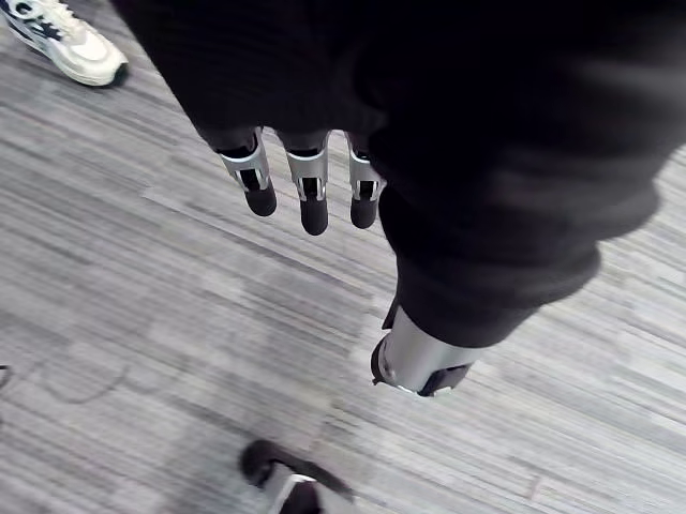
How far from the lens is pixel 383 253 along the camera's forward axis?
567mm

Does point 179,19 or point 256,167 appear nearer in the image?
point 179,19

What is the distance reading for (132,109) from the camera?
561 mm

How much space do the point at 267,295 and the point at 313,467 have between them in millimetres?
274

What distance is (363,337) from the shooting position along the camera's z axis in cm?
53.5

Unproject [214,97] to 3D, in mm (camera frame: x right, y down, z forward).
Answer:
(-33, -41, 77)

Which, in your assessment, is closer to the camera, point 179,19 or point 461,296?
point 179,19

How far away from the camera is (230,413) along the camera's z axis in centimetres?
49.4

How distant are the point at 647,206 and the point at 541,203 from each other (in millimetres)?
25

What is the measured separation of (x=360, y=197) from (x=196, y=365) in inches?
17.83

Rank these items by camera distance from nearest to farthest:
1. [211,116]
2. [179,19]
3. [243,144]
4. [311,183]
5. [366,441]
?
1. [179,19]
2. [211,116]
3. [243,144]
4. [311,183]
5. [366,441]

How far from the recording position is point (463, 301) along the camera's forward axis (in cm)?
8.7

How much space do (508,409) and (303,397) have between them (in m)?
0.349

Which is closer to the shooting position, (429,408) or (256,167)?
(256,167)

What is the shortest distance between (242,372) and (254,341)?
50 mm

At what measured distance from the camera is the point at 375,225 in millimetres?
579

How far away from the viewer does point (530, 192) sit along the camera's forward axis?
2.38 inches

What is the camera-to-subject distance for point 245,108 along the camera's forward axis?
80 mm

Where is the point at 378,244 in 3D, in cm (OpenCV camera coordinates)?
(4.8, -4.4, 56.9)

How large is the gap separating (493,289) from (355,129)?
5.1 centimetres

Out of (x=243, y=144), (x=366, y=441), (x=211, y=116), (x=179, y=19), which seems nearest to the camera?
(x=179, y=19)

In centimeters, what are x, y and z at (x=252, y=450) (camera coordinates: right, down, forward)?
(-15.0, 27.3, 48.6)

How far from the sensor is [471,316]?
9.4 centimetres
